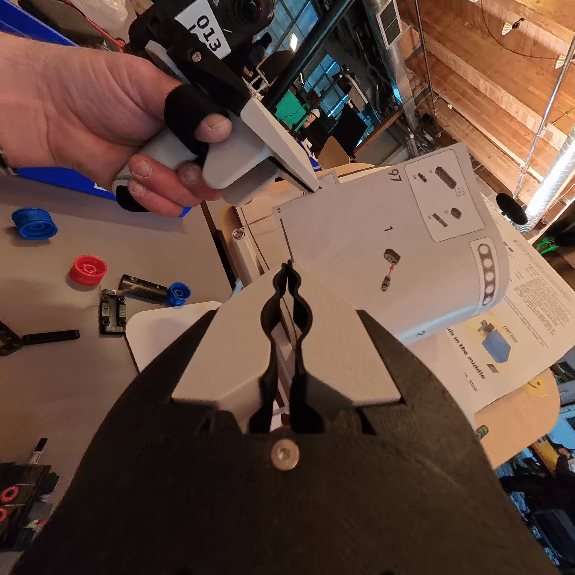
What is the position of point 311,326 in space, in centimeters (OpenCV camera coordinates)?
(0.9, 1.4, 8.7)

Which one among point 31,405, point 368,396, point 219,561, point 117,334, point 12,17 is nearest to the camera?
point 219,561

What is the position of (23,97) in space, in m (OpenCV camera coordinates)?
(-0.162, -0.117, 0.148)

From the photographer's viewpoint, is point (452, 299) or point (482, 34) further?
point (482, 34)

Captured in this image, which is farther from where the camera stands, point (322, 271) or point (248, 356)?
point (322, 271)

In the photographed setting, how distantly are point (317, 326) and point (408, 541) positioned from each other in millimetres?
56

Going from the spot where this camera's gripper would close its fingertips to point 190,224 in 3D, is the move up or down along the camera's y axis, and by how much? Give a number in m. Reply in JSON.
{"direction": "up", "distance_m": 0.112}

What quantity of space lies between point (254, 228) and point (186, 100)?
11.7cm

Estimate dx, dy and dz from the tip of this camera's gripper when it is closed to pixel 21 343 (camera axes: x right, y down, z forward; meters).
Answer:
(-0.236, 0.064, 0.060)

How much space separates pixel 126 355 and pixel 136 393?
10.12 inches

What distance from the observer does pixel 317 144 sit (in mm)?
2339

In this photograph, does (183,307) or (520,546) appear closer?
(520,546)

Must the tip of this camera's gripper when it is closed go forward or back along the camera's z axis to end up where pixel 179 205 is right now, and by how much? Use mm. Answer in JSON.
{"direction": "forward", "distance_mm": 56}

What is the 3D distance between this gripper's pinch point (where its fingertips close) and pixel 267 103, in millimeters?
958

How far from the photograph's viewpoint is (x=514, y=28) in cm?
313.8

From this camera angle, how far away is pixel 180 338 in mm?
82

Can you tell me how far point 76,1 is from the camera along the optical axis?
500 mm

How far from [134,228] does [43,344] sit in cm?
21.2

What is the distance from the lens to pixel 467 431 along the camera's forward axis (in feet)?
0.188

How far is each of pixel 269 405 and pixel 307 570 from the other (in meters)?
0.245

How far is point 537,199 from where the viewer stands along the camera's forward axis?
3.655 meters

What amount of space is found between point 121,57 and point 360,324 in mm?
207

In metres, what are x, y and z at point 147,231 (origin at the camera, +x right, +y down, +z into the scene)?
(-0.229, -0.091, 0.395)

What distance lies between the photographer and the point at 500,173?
491.0 centimetres

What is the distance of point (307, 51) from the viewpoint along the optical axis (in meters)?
0.773

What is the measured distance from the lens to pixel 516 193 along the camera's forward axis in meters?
4.501

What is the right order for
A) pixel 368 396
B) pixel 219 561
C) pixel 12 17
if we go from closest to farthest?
pixel 219 561 < pixel 368 396 < pixel 12 17
